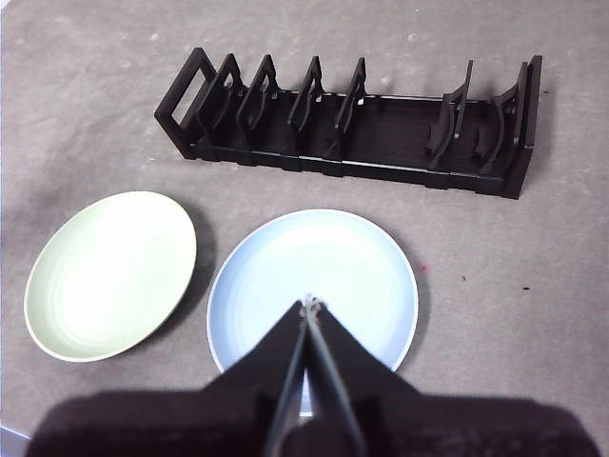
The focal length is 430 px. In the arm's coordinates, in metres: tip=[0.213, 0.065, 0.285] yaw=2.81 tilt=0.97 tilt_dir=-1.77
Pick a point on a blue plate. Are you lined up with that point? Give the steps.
Blue plate: pixel (312, 286)
Going straight down, the gripper lands at: (375, 450)
Gap right in the image ≈ -0.051 m
Gap up in the image ≈ 0.148 m
Image right, in the arm's axes = (cos(yaw), sin(yaw)) = (cos(2.81), sin(2.81)) = (-0.946, 0.326)
Image up, in the arm's axes = (-sin(yaw), cos(yaw)) = (-0.326, -0.946)
Move = gap right × image right + gap up × image up = -0.051 × (-0.946, 0.326) + 0.148 × (-0.326, -0.946) = (0.000, -0.157) m
Target = tip + move = (0.213, 0.065) + (0.000, -0.157) = (0.213, -0.092) m
Distance to move = √(0.000² + (-0.157)²) = 0.157 m
Lined up (within 0.02 m)? 0.157 ≥ 0.02, so no
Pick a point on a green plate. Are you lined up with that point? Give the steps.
Green plate: pixel (109, 273)
Going straight down, the gripper lands at: (375, 450)
Gap right in the image ≈ -0.288 m
Gap up in the image ≈ 0.185 m
Image right, in the arm's axes = (cos(yaw), sin(yaw)) = (cos(2.81), sin(2.81)) = (-0.946, 0.326)
Image up, in the arm's axes = (-sin(yaw), cos(yaw)) = (-0.326, -0.946)
Move = gap right × image right + gap up × image up = -0.288 × (-0.946, 0.326) + 0.185 × (-0.326, -0.946) = (0.212, -0.269) m
Target = tip + move = (0.213, 0.065) + (0.212, -0.269) = (0.425, -0.204) m
Distance to move = √(0.212² + (-0.269)²) = 0.342 m
Lined up (within 0.02 m)? 0.342 ≥ 0.02, so no
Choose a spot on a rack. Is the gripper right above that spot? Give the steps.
Rack: pixel (352, 124)
Going straight down, the gripper lands at: (375, 450)
Gap right in the image ≈ 0.002 m
Gap up in the image ≈ 0.352 m
Image right, in the arm's axes = (cos(yaw), sin(yaw)) = (cos(2.81), sin(2.81)) = (-0.946, 0.326)
Image up, in the arm's axes = (-sin(yaw), cos(yaw)) = (-0.326, -0.946)
Move = gap right × image right + gap up × image up = 0.002 × (-0.946, 0.326) + 0.352 × (-0.326, -0.946) = (-0.117, -0.332) m
Target = tip + move = (0.213, 0.065) + (-0.117, -0.332) = (0.096, -0.267) m
Distance to move = √((-0.117)² + (-0.332)²) = 0.352 m
Lined up (within 0.02 m)? 0.352 ≥ 0.02, so no
